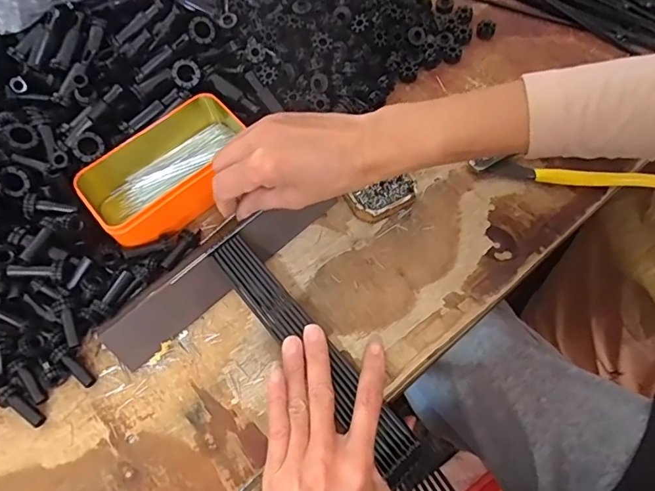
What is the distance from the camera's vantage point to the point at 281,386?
0.334 metres

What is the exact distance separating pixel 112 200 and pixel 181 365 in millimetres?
171

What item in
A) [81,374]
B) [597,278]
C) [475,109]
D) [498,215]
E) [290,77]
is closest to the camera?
[475,109]

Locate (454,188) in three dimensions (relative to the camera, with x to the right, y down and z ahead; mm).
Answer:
(116, -52, 425)

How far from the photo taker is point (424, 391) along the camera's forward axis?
478 millimetres

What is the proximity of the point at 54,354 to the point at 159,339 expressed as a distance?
78 mm

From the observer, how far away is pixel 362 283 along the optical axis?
396 mm

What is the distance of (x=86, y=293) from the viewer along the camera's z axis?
1.255ft

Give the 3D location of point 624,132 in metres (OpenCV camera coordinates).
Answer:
(0.194, -0.074, 0.301)

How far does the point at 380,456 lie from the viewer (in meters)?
0.340

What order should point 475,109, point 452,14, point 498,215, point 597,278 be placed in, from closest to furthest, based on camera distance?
point 475,109 → point 498,215 → point 452,14 → point 597,278

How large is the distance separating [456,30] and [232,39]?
23.0cm

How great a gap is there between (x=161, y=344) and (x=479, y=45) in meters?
0.423

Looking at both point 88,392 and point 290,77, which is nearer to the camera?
point 88,392

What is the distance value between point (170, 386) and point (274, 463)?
10.6cm

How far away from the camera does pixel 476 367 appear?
16.81 inches

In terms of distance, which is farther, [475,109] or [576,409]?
[576,409]

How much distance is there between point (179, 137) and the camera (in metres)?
0.452

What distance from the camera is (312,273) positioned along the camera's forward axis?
0.403 metres

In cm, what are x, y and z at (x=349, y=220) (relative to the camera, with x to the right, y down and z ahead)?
(2.0, -2.2, 41.9)

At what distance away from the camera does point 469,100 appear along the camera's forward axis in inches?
12.99

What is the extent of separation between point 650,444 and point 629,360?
0.901 feet

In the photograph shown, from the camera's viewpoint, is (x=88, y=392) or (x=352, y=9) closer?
(x=88, y=392)
